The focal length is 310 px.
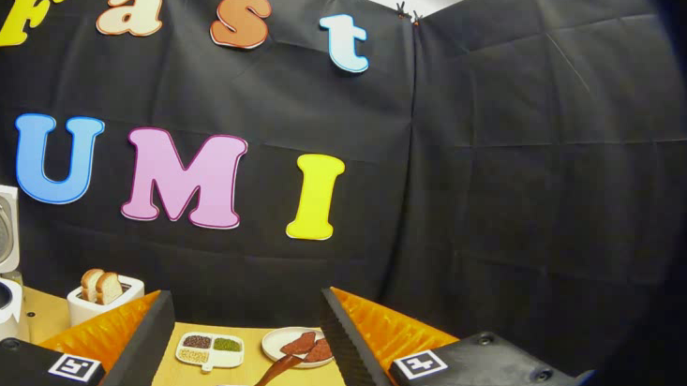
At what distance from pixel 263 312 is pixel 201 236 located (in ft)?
1.210

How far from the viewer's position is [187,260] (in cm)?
79.3

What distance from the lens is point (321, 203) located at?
0.976 meters

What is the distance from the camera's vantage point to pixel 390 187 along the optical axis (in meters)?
1.103

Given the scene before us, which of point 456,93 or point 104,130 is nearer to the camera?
point 104,130

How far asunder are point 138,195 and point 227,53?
22.90 inches

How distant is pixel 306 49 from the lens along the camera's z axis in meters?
0.926

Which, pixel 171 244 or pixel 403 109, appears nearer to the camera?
pixel 171 244

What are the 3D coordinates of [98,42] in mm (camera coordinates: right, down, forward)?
(-734, -540, 589)

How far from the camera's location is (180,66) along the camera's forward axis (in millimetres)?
734

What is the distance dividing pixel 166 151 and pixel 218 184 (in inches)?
7.53

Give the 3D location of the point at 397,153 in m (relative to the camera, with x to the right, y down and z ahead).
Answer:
(0.209, -0.161, 1.111)

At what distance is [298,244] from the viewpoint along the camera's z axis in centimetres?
95.0

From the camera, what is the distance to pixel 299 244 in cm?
95.2

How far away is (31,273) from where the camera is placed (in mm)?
537

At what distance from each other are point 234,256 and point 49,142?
28.26 inches

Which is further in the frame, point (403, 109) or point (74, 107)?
point (403, 109)

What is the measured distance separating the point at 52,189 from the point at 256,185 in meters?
0.649

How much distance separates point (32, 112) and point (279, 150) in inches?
33.35

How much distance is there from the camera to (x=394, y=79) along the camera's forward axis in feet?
3.607

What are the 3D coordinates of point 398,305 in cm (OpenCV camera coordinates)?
(23.7, 47.8, 105.8)
